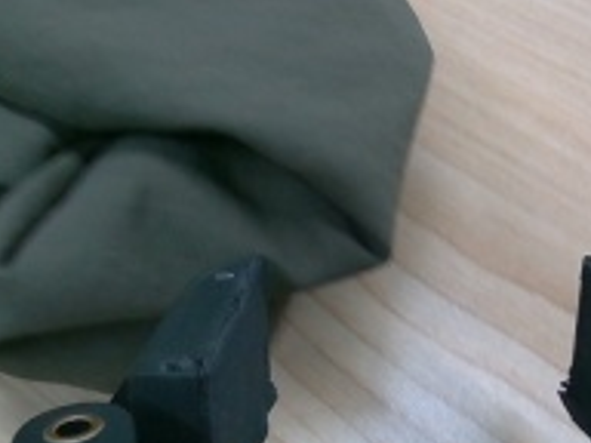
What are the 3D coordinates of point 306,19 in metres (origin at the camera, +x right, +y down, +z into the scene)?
(0.002, -0.033, 0.112)

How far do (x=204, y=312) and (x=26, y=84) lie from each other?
0.047 meters

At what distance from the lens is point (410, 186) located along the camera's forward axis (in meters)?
0.160

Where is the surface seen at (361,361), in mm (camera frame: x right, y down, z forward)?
(14, 29, 135)

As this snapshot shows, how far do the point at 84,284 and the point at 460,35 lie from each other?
13.9 centimetres

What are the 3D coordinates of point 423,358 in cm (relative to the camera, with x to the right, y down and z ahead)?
(2.6, 2.8, 13.4)

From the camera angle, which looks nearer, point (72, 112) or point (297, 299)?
point (72, 112)

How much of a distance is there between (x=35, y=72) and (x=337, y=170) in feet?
0.152

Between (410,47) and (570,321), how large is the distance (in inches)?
2.62

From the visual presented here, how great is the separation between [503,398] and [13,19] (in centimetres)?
10.7

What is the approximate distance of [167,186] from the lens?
0.314 feet

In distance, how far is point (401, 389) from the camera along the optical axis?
0.130 meters

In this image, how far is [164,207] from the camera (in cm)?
9.5

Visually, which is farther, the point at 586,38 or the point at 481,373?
the point at 586,38

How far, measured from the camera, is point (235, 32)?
10.8 cm

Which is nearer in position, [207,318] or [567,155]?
[207,318]

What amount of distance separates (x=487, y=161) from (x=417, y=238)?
0.029m

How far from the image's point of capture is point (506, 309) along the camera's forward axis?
0.138 m

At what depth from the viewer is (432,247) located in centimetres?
14.9

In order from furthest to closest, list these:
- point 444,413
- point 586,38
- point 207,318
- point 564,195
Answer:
point 586,38 > point 564,195 > point 444,413 > point 207,318

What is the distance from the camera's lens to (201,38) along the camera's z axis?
0.105m

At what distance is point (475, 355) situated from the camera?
13.3cm

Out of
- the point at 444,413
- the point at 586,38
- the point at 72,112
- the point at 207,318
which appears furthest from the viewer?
the point at 586,38
